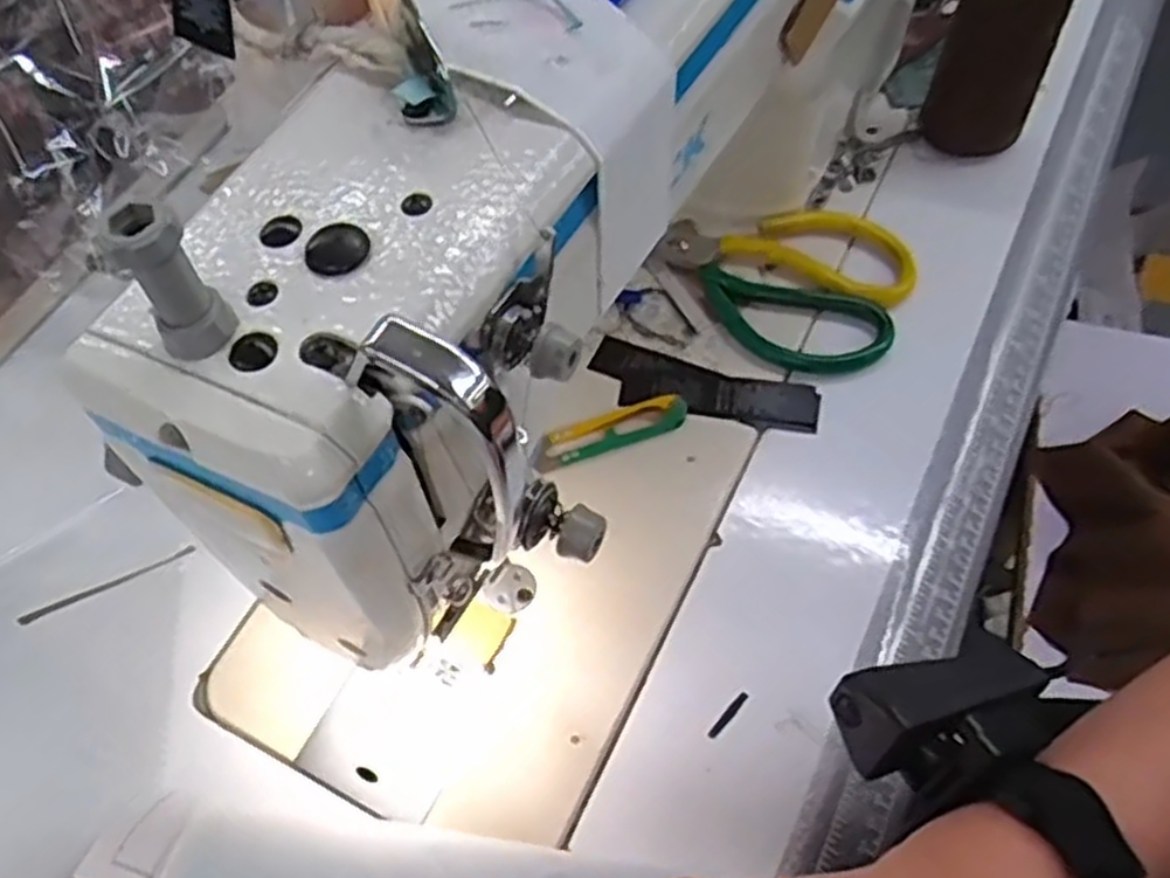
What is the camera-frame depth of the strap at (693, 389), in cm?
45.9
